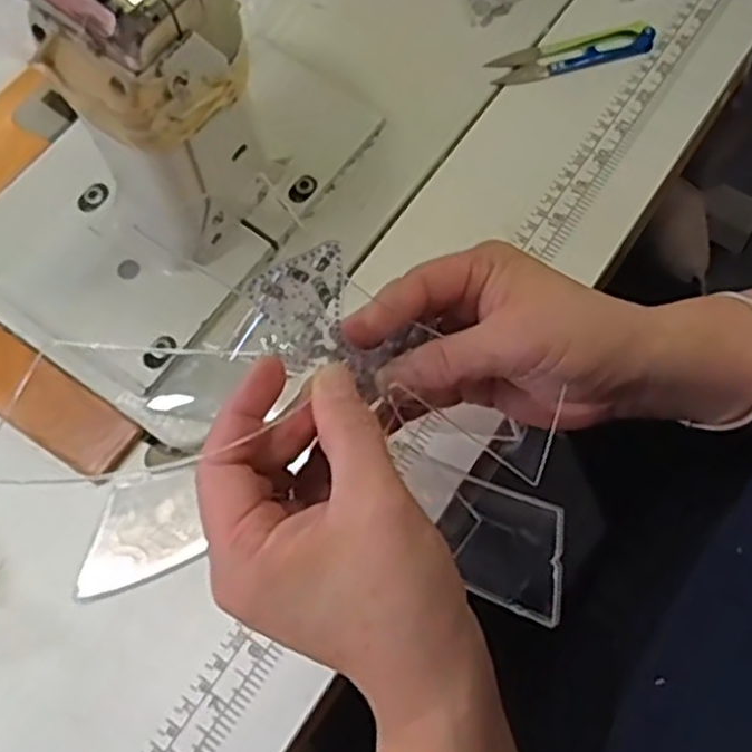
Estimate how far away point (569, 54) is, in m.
0.497
